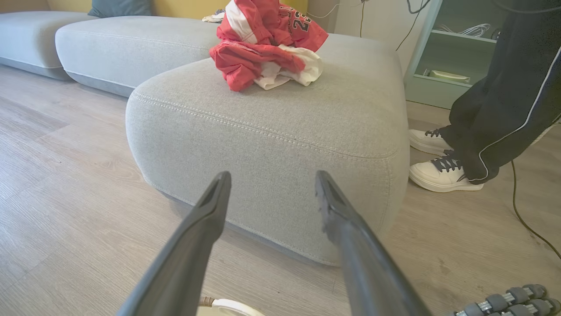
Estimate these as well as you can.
Q: Does the seat located at (272, 131) appear closer to the camera than the surface at (111, 103) in this picture?
A: yes
Q: Tell me the distance from the viewpoint to the clothing located at (263, 52). Use millimeters. Number only.
A: 346
Q: Does the surface at (366, 41) appear closer to the camera than the surface at (483, 63) in this picture?
A: yes
Q: Which is further off, the surface at (374, 248) or the surface at (58, 268)?
A: surface at (58, 268)
Q: Estimate how far from the lens the surface at (309, 231) is. Use millimeters. Number only.
A: 351
Q: How far from the camera would you say the surface at (459, 184) is, in millimeters? Number only.
A: 721
Q: Could you work out the distance between the clothing located at (263, 52) and the seat located at (272, 131), in millimeters? Number only.
A: 134
Q: Give me the direct distance from the surface at (58, 268) to the surface at (111, 103). Use millimeters. Number only.
A: 871
